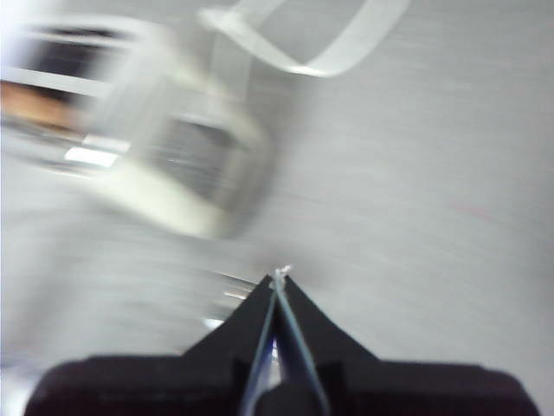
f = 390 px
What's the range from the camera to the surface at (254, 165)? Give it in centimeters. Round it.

43 cm.

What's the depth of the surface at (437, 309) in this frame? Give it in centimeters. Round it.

Depth: 32 cm.

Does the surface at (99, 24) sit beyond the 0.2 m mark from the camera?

yep

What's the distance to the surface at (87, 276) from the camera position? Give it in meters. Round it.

Approximately 0.52 m.

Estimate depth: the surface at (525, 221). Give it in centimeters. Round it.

I'd say 32 cm.

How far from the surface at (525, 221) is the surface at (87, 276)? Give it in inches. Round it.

20 in or so.

